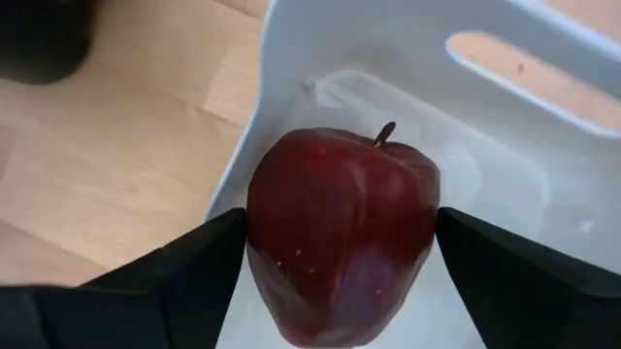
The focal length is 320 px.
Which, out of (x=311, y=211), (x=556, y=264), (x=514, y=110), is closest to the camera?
(x=556, y=264)

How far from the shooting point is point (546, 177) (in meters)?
0.133

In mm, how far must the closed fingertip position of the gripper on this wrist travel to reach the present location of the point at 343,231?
26

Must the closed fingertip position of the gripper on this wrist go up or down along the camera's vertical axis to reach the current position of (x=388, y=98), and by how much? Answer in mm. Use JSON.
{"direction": "up", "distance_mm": 50}

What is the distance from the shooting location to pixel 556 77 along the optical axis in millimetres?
130

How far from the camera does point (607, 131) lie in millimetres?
127

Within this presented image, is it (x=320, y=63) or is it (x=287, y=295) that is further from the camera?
(x=320, y=63)

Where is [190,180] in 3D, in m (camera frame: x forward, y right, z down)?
(0.147, -0.055, 0.004)

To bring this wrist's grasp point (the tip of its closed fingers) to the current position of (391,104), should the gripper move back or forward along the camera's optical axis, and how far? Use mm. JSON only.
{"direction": "forward", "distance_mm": 26}

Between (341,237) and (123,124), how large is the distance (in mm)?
121

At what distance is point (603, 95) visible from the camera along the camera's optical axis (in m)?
0.129

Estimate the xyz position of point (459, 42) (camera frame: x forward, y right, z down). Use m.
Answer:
(0.132, 0.063, -0.055)

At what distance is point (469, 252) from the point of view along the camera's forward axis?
0.087m

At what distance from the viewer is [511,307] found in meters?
0.072

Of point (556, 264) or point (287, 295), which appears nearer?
point (556, 264)

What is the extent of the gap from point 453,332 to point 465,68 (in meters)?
0.118

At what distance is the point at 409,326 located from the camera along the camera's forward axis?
5.71 inches

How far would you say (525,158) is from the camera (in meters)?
0.133

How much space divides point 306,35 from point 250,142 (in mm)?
52

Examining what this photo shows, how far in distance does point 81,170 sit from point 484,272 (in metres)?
0.171

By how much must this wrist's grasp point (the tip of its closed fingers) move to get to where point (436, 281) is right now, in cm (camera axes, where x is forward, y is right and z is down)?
(3.4, 4.7, 3.2)

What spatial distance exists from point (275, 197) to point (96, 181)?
0.107 m

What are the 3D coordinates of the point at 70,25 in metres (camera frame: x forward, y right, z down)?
(0.132, -0.101, -0.062)

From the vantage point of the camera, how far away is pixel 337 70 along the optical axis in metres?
0.136

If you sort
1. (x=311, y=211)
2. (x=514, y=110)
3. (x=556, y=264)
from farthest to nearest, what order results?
(x=514, y=110) → (x=311, y=211) → (x=556, y=264)

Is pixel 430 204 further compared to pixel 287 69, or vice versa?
pixel 287 69

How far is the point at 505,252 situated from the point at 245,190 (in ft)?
0.343
